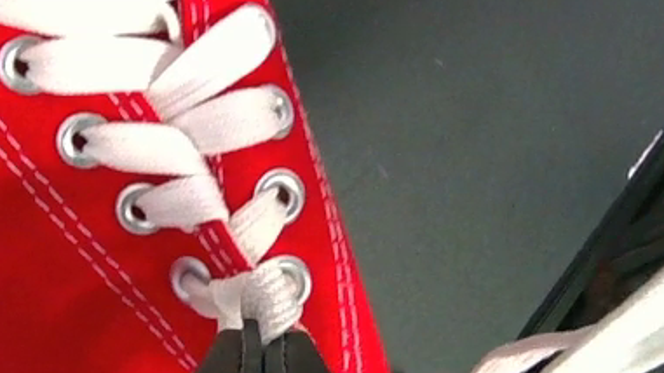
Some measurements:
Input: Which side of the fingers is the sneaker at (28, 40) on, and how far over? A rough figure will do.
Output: Around 4cm left.
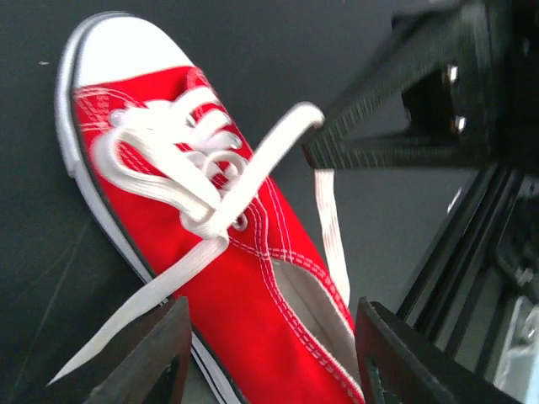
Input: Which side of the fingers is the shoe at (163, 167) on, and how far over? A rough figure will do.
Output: Around 4cm left.
